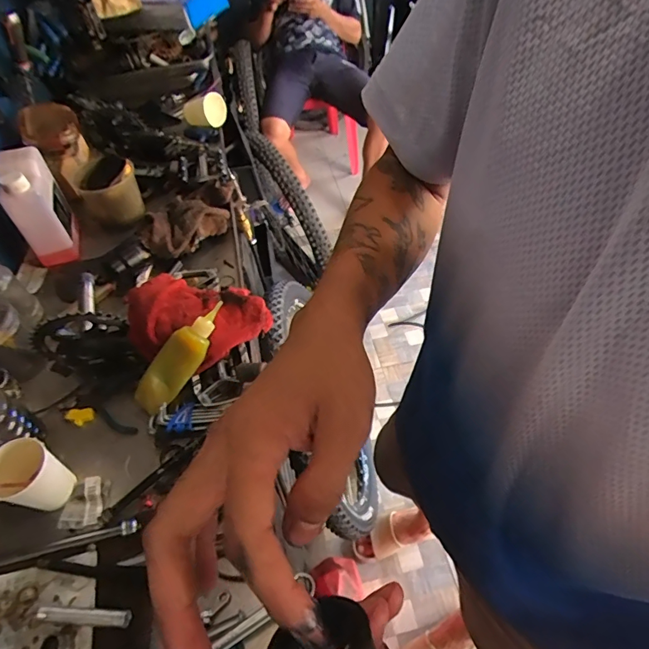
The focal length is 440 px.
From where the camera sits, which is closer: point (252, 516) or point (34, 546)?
point (252, 516)

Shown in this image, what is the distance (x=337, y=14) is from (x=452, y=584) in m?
2.28

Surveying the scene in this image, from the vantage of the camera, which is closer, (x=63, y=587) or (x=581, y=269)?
(x=581, y=269)

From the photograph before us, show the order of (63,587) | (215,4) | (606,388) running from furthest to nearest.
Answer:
1. (215,4)
2. (63,587)
3. (606,388)

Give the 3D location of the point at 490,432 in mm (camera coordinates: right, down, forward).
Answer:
(112, 73, 295)

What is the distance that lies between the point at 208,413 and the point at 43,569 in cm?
25.0

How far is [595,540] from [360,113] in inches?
84.43

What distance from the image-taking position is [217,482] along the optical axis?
198 mm

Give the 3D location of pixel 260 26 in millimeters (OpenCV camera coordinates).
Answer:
(-288, -1347, 1978)

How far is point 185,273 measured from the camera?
0.75 metres

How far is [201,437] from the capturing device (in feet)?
1.92

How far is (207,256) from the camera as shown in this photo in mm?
826

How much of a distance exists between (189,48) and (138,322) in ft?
3.02

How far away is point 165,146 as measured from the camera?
94.1 centimetres

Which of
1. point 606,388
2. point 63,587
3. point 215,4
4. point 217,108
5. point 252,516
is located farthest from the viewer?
point 215,4

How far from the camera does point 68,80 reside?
1.08 meters

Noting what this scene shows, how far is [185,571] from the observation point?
18.4cm

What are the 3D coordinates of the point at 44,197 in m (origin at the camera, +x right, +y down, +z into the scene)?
(-0.475, -0.215, 0.742)

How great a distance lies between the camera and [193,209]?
81.3cm

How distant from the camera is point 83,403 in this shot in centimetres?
63.9

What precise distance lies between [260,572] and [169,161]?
96.7cm

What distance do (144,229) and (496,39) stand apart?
681 mm

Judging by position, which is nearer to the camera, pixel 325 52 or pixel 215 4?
pixel 215 4
